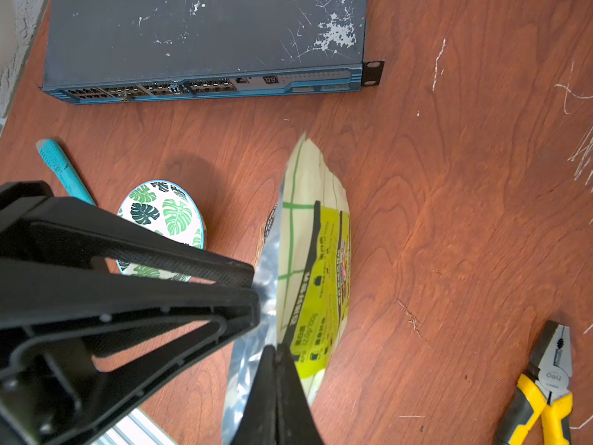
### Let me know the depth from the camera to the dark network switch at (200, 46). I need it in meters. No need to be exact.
0.29 m

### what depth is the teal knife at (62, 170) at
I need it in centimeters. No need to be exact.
35 cm

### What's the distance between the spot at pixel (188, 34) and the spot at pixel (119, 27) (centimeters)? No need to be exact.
11 cm

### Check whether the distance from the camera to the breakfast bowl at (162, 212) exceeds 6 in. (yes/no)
yes

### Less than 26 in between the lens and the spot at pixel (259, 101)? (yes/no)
yes

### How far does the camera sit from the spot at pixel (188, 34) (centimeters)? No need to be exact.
29 cm

